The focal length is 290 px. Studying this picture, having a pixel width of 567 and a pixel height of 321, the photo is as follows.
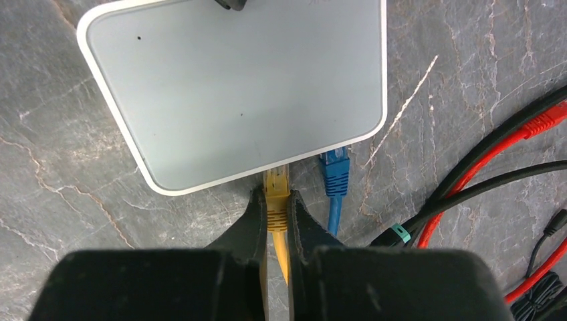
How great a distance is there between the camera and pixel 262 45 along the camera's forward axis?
103mm

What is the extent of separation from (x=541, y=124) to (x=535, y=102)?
1.5cm

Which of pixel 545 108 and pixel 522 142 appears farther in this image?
pixel 522 142

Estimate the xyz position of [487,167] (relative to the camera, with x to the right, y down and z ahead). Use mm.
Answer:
(138, 4, 193)

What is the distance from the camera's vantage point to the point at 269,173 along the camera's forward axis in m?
0.133

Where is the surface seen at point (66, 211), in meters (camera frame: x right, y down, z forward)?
(-0.098, 0.023, 0.129)

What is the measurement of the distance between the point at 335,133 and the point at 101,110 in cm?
9.7

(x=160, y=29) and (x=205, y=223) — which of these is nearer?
(x=160, y=29)

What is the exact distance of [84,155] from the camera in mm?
121

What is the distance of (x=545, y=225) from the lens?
24.7 centimetres

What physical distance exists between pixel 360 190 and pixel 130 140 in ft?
0.407

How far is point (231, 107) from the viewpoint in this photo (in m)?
0.108

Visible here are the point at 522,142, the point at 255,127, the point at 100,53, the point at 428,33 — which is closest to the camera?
the point at 100,53

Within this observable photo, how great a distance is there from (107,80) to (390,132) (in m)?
0.134

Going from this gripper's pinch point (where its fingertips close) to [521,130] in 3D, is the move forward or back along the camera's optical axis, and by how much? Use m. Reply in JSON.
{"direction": "forward", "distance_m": 0.028}

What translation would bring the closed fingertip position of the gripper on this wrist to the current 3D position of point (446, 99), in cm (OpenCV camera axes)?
(9.3, -5.1, 1.0)

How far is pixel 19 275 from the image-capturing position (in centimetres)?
13.7

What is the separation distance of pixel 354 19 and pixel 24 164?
142 millimetres

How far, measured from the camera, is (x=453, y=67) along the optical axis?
5.95 inches

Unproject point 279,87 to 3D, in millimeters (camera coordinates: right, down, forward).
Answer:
(-1, -28, 110)

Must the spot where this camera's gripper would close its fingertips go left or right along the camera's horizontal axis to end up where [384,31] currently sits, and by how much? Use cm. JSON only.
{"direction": "right", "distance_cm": 4.0}

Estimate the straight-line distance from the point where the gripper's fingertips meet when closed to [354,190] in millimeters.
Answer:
48

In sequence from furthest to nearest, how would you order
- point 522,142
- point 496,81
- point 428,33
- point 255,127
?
point 522,142
point 496,81
point 428,33
point 255,127

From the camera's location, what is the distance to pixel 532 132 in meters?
0.175

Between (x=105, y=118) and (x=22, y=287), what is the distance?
0.325 feet

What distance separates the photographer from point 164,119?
0.104m

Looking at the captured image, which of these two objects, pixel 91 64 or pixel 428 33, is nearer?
pixel 91 64
